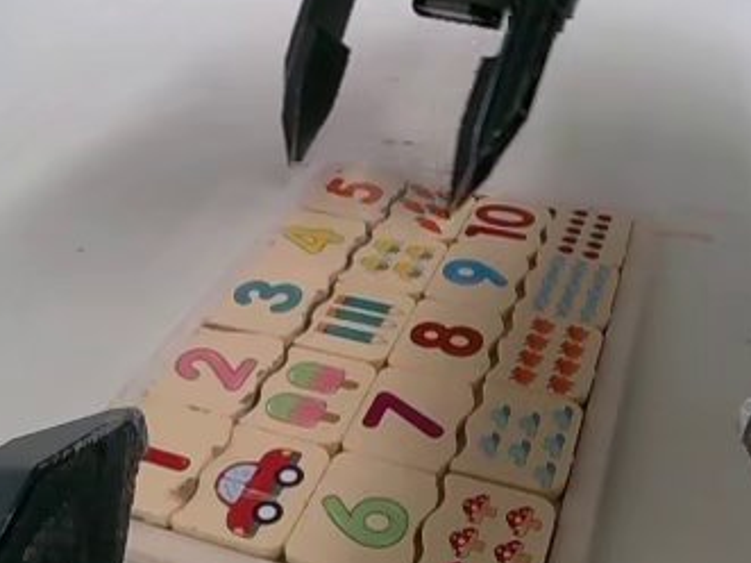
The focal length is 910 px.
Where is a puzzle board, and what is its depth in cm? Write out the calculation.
Location: (400, 387)
Edges: (164, 347), (606, 459)
Size in the image = sqrt((606 - 164)^2 + (459 - 347)^2) = 456 px
Actual size ≈ 12.7 cm
Distance = focal length * actual size / size in the image = 910 * 12.7 / 456 = 25.3 cm
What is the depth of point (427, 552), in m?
0.20
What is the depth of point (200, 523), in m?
0.21
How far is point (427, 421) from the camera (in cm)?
23.7
